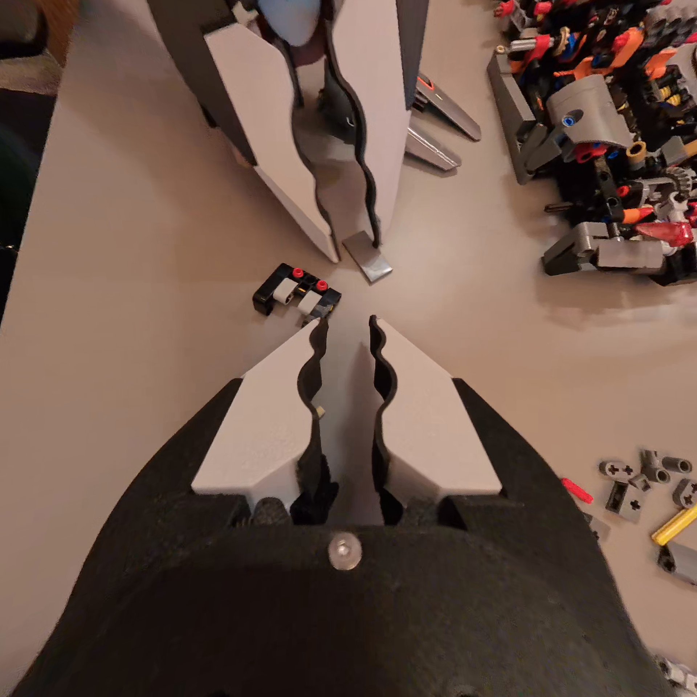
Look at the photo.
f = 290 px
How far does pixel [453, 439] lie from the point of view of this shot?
The depth of pixel [453, 439] is 7.4 cm.
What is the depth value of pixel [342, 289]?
As far as I can tell, pixel [342, 289] is 17.6 cm from the camera.
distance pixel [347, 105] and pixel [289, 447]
A straight line from pixel [347, 105] to pixel [289, 447] would be 21.2 cm long.
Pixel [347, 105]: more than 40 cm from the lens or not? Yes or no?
No
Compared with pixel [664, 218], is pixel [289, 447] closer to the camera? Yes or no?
Yes
